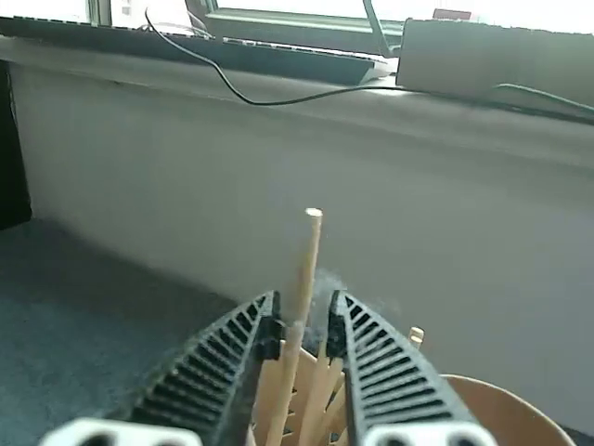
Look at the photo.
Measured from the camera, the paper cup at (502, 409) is 167 millimetres away.
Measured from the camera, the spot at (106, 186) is 551 millimetres away.
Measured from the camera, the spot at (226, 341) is 102 millimetres away.
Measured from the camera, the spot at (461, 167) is 343 millimetres away.
